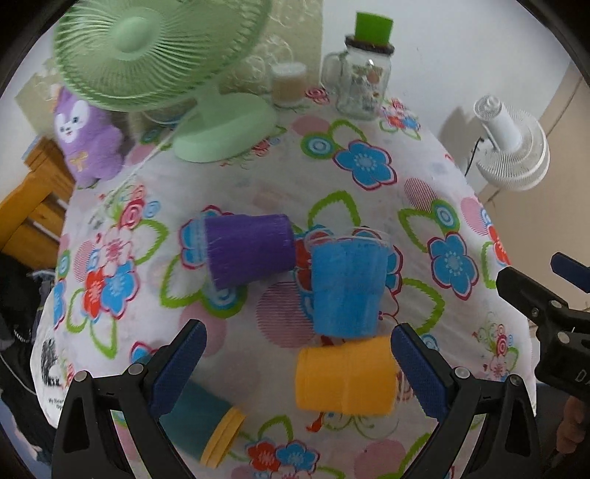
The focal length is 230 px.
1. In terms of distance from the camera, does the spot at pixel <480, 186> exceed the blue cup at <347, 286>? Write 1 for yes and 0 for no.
1
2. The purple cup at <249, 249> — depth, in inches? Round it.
Close to 7 inches.
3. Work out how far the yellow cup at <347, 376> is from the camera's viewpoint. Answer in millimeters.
Approximately 136 millimeters.
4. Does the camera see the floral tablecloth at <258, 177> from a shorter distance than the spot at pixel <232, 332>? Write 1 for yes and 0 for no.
0
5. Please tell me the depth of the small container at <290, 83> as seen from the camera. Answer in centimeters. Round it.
Close to 28 centimeters.
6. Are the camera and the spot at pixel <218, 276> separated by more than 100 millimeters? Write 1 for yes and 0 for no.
1
